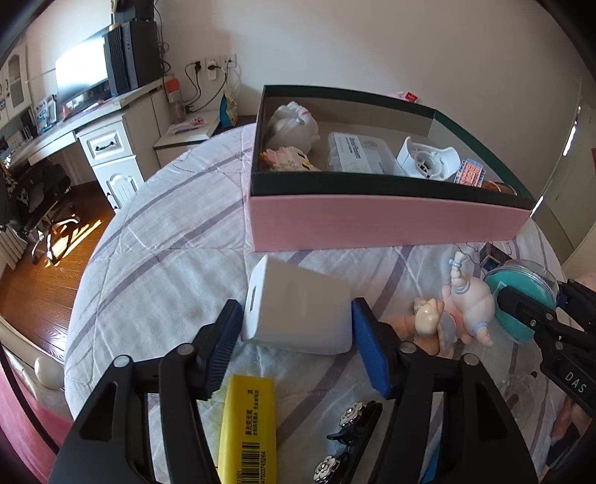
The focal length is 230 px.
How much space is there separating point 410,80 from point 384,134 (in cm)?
122.0

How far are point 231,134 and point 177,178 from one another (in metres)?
0.108

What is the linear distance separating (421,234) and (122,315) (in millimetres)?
211

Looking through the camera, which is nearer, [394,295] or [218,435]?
[218,435]

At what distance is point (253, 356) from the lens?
0.105 meters

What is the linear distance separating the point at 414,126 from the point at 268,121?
0.249m

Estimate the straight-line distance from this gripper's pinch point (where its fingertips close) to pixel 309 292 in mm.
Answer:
30

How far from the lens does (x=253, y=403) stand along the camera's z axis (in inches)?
3.25

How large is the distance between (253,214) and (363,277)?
0.078 meters

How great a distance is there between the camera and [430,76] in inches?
36.83

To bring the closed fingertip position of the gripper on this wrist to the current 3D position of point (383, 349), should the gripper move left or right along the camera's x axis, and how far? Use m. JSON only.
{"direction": "right", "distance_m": 0.033}

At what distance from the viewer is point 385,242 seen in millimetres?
154

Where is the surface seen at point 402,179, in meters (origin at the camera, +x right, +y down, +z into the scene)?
(0.063, -0.037, 0.116)

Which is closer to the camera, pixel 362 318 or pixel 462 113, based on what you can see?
pixel 362 318

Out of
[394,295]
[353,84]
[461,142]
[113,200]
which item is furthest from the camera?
[353,84]

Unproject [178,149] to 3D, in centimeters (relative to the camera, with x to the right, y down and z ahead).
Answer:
(-52.9, -44.1, 90.0)

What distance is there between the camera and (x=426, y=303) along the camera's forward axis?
0.279 feet

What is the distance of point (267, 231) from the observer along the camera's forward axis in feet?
0.448

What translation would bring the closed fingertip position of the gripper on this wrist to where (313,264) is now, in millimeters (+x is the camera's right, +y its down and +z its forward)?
(13, -22, 13)

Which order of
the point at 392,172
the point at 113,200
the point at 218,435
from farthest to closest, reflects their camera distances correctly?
1. the point at 113,200
2. the point at 392,172
3. the point at 218,435

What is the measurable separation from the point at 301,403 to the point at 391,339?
5.4cm

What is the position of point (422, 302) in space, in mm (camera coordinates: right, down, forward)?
(80, 36, 122)

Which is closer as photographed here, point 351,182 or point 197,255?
point 351,182

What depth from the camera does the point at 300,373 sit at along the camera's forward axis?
101mm

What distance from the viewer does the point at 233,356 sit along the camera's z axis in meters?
0.104

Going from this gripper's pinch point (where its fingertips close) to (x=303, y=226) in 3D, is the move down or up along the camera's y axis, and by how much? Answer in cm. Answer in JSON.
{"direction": "up", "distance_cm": 4.5}

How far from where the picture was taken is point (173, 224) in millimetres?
159
